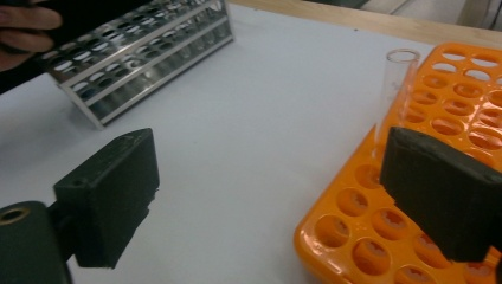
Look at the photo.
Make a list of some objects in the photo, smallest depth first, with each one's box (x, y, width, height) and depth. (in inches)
- clear glass test tube: [373, 49, 47, 111]; 5.1 in
- orange test tube rack: [295, 44, 207, 240]; 5.6 in
- metal test tube rack: [38, 0, 195, 129]; 12.1 in

